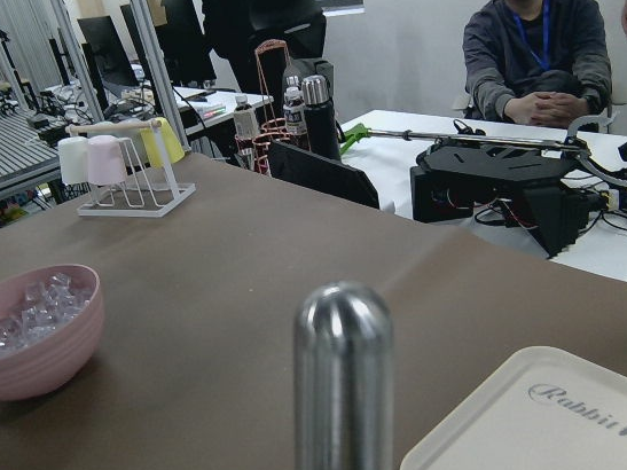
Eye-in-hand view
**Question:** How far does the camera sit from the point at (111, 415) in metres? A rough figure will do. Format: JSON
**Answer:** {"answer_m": 0.57}

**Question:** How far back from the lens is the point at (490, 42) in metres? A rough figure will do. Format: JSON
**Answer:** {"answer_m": 1.91}

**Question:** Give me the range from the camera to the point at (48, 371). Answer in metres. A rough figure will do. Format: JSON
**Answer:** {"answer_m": 0.57}

